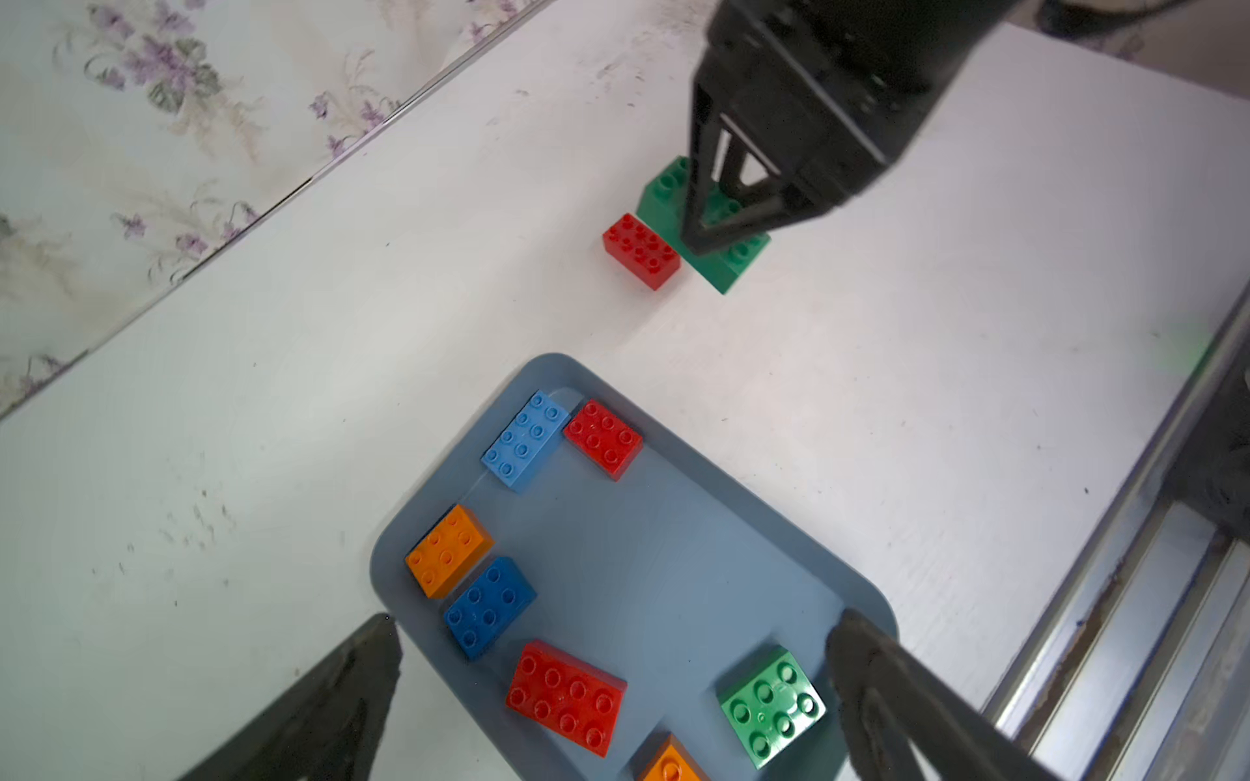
Sliding a ruler held flat across the picture from its bottom edge upward, which of the small green brick located at [772, 706] or the small red brick located at [604, 439] does the ruler reach first?
the small green brick
If pixels are streamed from the bottom row upward, does the small red brick located at [604, 439] arrive before the small green brick located at [772, 706]?
no
